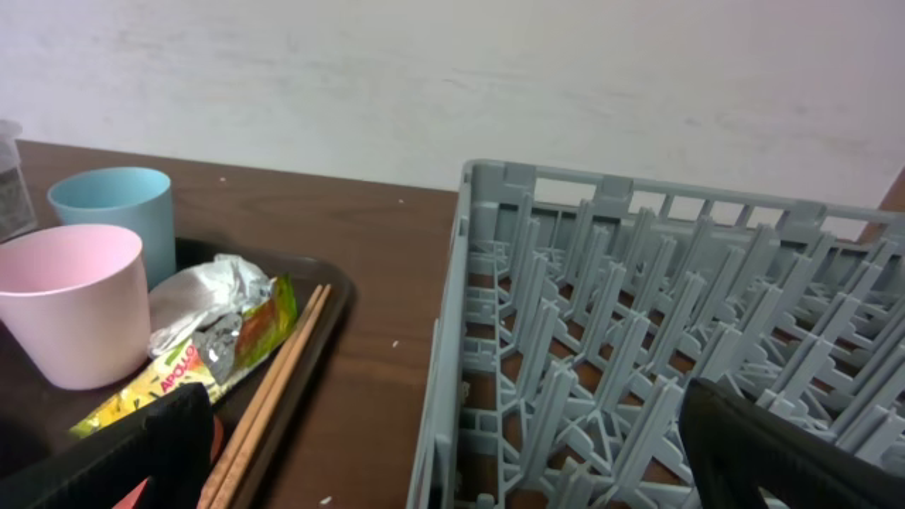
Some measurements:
[request] Quick sanity check: is the pink cup closer than 100 millimetres to the end effector tips? (yes/no)
[reply] No
